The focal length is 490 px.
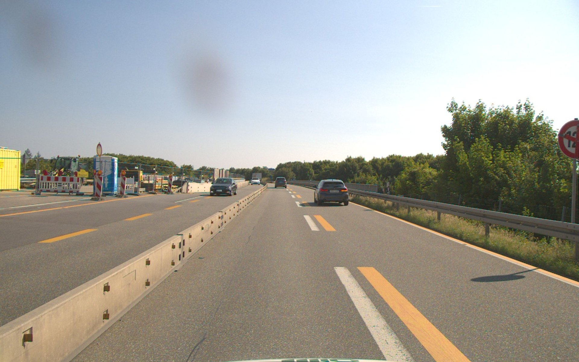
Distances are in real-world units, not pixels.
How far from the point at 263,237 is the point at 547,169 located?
12.5m

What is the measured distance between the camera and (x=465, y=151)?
24605 millimetres

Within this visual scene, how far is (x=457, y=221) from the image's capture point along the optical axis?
1610 centimetres

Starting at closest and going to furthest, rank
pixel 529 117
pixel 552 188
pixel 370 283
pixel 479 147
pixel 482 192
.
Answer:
1. pixel 370 283
2. pixel 552 188
3. pixel 482 192
4. pixel 479 147
5. pixel 529 117

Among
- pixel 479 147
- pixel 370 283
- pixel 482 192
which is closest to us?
pixel 370 283

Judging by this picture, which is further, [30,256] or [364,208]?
[364,208]

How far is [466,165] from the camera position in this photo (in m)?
24.2

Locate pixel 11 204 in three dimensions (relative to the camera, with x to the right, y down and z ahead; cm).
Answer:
(-1177, 107, 2030)

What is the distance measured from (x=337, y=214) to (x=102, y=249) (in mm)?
12065

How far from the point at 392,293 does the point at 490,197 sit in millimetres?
16379

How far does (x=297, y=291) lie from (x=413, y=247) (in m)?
5.29

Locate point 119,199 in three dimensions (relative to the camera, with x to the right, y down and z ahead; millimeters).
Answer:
(-9641, 1132, 26868)

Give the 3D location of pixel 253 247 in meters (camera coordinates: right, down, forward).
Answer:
(-0.92, 1.49, 11.02)

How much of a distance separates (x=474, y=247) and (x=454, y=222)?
450 centimetres

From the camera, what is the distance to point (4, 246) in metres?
10.5

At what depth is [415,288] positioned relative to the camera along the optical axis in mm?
7023

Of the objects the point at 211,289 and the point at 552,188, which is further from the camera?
the point at 552,188

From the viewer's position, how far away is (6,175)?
3106 centimetres

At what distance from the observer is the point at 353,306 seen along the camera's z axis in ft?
19.5

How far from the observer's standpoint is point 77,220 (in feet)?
52.4

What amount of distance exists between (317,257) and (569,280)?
4413 millimetres

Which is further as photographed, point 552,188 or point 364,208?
point 364,208

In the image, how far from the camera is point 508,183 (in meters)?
21.6
